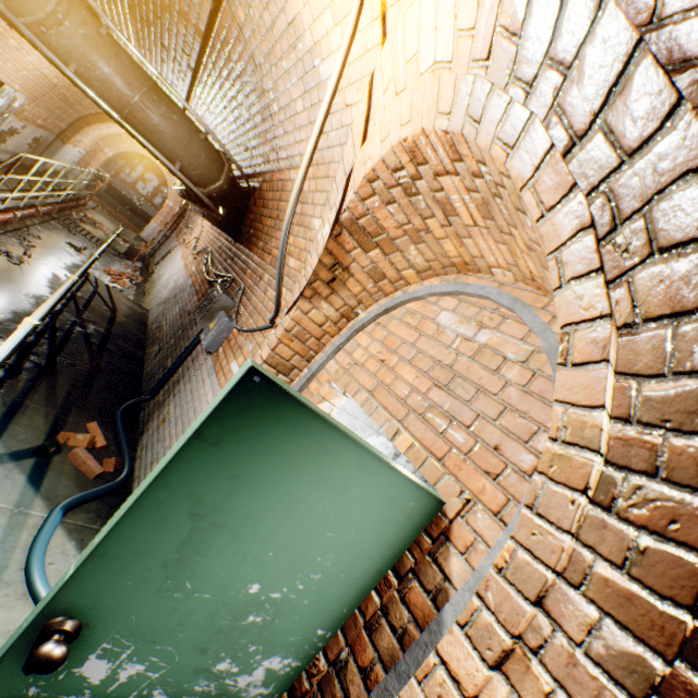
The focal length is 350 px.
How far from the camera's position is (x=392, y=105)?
1537 mm

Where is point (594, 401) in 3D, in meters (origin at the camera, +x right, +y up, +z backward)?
(0.58, -0.13, -0.83)

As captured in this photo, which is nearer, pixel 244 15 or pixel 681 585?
pixel 681 585

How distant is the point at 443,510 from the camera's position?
4.69 ft

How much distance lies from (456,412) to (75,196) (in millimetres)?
17057

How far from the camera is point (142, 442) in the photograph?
383 centimetres

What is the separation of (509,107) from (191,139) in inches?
129

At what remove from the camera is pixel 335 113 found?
87.7 inches

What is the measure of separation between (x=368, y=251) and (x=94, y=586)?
201 cm

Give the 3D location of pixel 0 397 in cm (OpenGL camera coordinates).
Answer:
(-311, -43, -311)

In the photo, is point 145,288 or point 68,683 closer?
point 68,683

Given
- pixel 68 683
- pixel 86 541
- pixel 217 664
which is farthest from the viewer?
pixel 86 541

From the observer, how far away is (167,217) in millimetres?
19672

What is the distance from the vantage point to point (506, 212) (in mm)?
1370

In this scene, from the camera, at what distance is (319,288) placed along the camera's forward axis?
7.96 ft

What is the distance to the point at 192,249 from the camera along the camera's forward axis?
8773 mm

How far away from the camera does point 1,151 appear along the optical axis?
31.1ft

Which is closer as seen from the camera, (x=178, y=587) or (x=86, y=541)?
(x=178, y=587)

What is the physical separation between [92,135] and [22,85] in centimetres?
918

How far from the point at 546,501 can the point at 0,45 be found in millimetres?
10071

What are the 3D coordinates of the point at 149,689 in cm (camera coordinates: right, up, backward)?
(-70, -119, -122)

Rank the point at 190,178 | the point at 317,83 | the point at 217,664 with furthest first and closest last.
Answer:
the point at 190,178, the point at 317,83, the point at 217,664

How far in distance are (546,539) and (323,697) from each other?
1186mm
